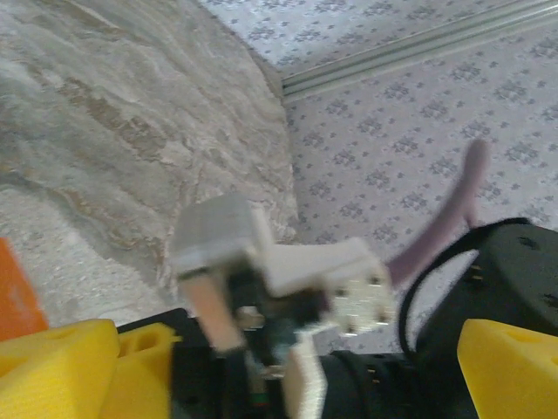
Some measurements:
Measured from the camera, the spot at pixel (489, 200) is 24.8 in away.
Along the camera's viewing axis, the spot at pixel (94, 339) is 3.3 in out.
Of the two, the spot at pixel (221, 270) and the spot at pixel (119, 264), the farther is the spot at pixel (119, 264).
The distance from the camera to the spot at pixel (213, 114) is 19.4 in.
